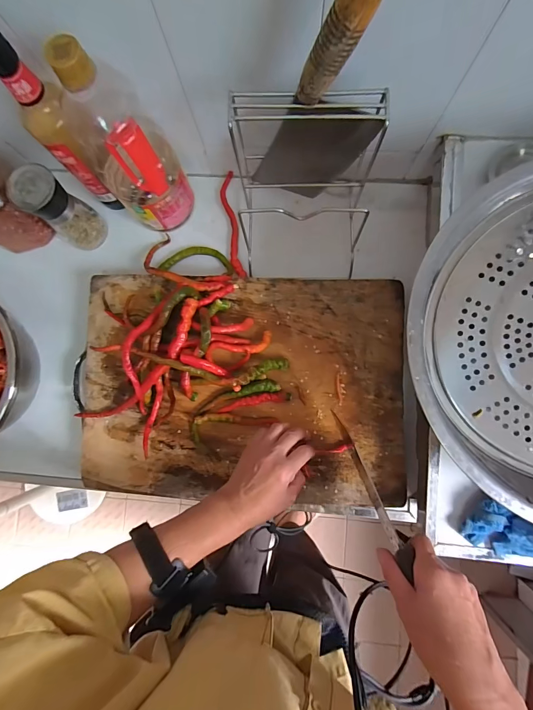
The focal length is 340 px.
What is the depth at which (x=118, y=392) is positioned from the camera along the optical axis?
485 millimetres

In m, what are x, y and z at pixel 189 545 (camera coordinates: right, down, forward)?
(-0.081, 0.202, 0.357)

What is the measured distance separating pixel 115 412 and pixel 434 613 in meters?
0.427

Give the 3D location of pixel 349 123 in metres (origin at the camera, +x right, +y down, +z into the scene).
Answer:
(0.089, -0.249, 0.363)

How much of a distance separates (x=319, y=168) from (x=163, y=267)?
0.880ft

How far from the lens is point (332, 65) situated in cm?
27.6

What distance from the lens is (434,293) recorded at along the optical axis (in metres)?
0.372

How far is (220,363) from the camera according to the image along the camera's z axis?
48.8 cm

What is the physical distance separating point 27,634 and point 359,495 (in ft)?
1.192

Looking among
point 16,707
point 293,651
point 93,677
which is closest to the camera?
point 16,707

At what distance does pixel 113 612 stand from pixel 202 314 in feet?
1.047

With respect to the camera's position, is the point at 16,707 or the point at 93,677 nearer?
the point at 16,707

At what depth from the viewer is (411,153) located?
47.3 centimetres

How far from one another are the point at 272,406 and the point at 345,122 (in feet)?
1.160

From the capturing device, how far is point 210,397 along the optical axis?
48.7 centimetres

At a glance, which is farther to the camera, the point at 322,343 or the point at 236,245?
the point at 236,245

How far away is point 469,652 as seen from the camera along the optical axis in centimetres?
25.9

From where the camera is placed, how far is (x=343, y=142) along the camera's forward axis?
0.390 metres

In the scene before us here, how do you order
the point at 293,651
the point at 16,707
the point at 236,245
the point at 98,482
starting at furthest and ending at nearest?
the point at 236,245
the point at 98,482
the point at 293,651
the point at 16,707

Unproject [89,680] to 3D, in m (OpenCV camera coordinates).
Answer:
(-0.124, 0.228, 0.237)

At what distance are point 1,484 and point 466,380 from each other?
1.579 meters

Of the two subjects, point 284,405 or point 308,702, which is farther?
point 284,405

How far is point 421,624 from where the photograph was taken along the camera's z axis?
0.282 metres
